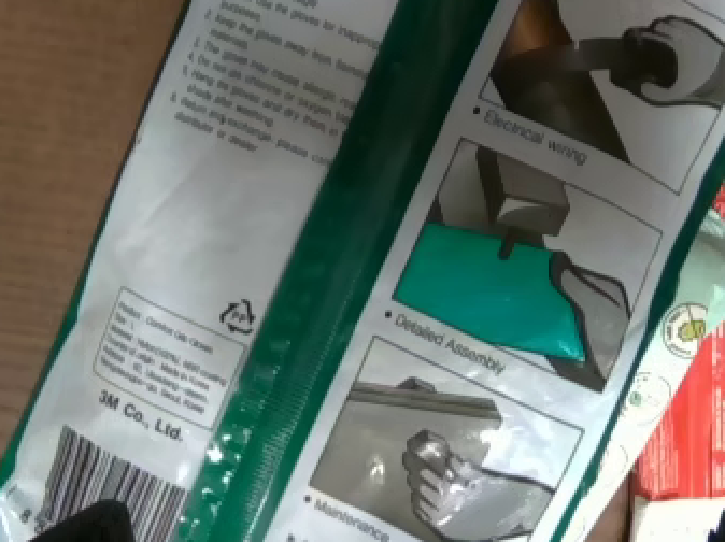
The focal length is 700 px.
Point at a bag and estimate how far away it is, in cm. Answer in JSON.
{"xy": [304, 392], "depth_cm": 15.4}
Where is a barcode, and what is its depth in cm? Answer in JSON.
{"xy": [93, 476], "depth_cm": 16.2}
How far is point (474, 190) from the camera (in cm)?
14.8
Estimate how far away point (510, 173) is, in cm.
14.7
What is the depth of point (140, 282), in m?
0.16
